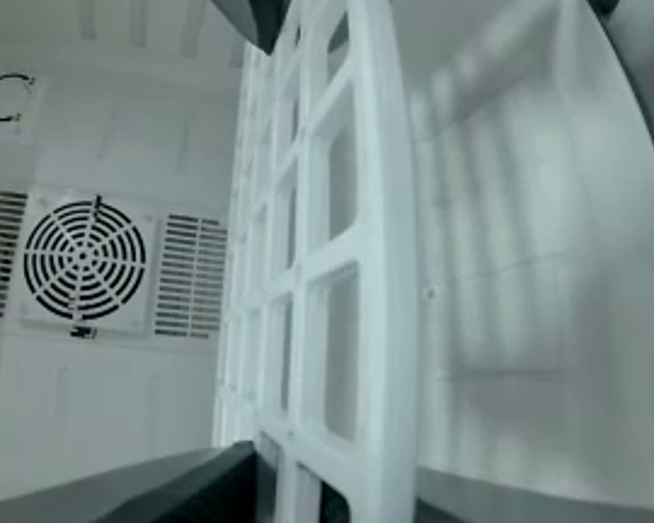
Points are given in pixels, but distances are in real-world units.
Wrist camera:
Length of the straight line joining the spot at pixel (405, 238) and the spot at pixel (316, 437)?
1.9 inches
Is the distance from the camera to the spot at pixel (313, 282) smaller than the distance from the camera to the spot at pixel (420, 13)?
yes
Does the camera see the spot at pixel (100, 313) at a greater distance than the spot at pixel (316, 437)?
yes
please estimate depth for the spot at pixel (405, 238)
2.5 inches
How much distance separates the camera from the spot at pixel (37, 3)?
6.7 inches
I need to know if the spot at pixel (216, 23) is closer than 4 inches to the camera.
no
